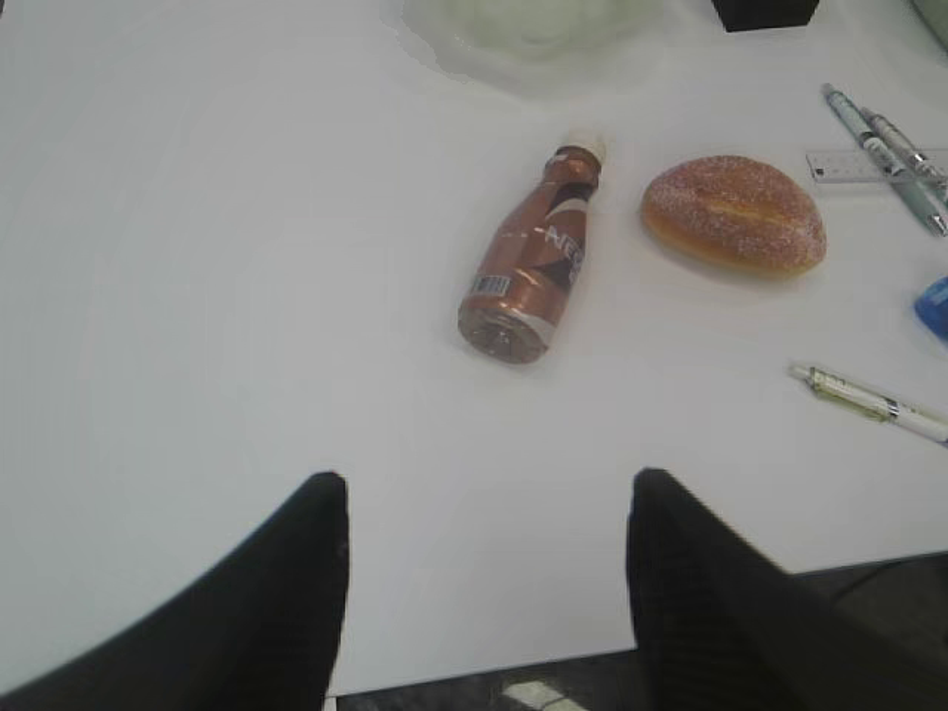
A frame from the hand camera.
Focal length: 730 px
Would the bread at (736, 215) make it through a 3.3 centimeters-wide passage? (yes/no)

no

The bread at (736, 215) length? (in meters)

0.114 meters

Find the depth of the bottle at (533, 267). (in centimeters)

41.7 centimeters

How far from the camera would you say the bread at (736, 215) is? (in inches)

17.4 inches

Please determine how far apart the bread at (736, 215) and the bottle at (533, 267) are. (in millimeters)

131 millimeters

